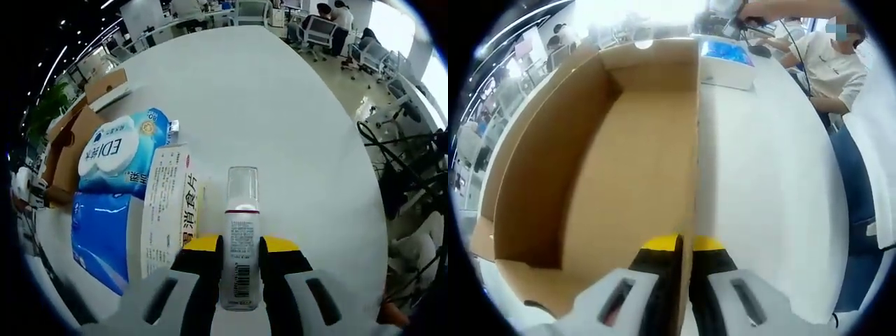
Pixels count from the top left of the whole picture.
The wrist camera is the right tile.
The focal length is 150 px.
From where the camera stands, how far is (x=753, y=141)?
0.17 metres

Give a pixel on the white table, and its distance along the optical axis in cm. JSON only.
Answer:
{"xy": [770, 182], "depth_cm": 14.7}

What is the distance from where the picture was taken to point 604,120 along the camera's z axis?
19.8 cm

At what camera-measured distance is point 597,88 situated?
0.577ft

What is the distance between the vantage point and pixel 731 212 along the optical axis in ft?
0.44

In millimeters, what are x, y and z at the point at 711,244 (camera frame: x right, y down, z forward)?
(21, 49, 88)

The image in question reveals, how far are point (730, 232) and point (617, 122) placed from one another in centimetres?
19.8

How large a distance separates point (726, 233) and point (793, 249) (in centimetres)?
8.7

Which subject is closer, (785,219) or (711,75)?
(785,219)

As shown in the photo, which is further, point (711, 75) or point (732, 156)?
point (711, 75)

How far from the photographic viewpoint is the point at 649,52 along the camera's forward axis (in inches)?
6.20

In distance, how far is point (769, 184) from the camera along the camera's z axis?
146mm

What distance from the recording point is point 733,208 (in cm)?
13.6

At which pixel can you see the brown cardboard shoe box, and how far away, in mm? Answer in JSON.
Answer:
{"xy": [623, 175], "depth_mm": 153}

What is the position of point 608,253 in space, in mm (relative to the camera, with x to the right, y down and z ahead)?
(-68, 80, 114)

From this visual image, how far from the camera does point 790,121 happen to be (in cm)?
19.3

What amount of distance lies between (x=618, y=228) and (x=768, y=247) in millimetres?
150

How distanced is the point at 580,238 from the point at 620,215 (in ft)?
0.18

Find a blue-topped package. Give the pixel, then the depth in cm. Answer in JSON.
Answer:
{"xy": [728, 56], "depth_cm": 18.8}

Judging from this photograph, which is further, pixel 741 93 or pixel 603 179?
pixel 741 93
